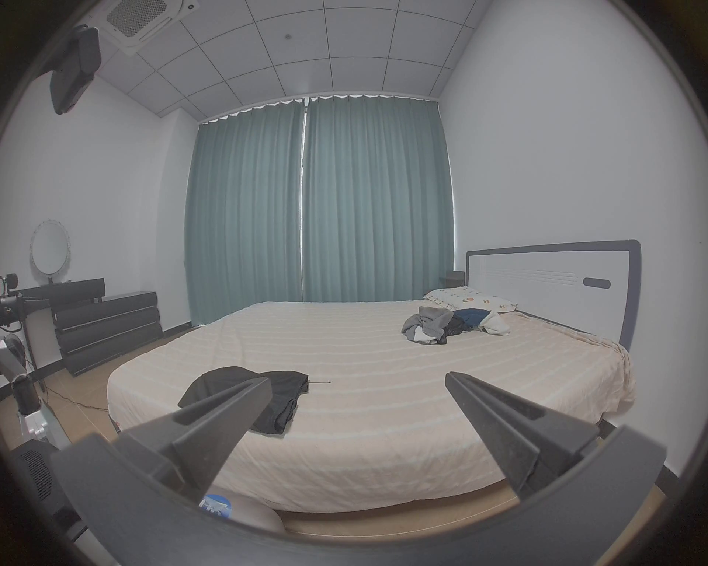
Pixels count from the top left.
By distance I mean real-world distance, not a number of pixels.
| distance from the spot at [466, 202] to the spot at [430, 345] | 5 ft |
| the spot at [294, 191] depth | 6 ft |
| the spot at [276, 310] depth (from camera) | 5 ft |
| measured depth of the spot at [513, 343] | 2 ft |
